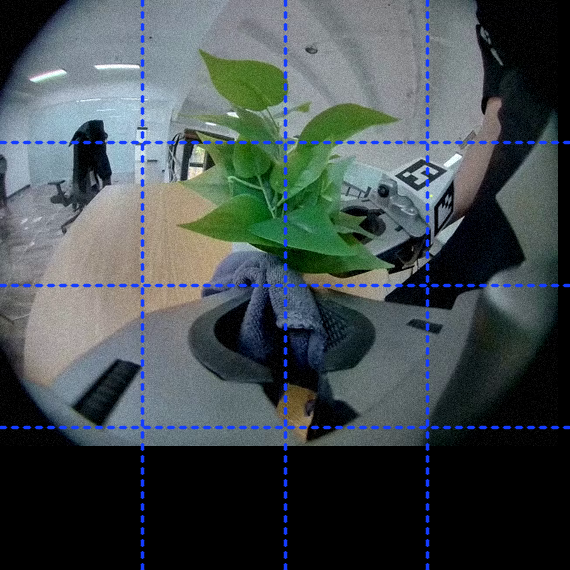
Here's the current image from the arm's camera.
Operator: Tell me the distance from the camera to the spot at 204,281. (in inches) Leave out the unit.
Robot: 6.3
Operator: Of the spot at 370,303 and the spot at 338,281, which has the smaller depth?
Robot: spot at 370,303
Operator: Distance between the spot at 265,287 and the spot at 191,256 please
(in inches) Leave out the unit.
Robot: 6.9
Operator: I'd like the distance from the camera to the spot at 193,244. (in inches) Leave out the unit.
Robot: 8.7
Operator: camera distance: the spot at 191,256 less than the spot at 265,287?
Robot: No.
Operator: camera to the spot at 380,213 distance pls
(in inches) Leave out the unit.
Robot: 6.1
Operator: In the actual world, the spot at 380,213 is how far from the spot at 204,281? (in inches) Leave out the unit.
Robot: 10.3
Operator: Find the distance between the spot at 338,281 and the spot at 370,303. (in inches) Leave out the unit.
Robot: 7.6
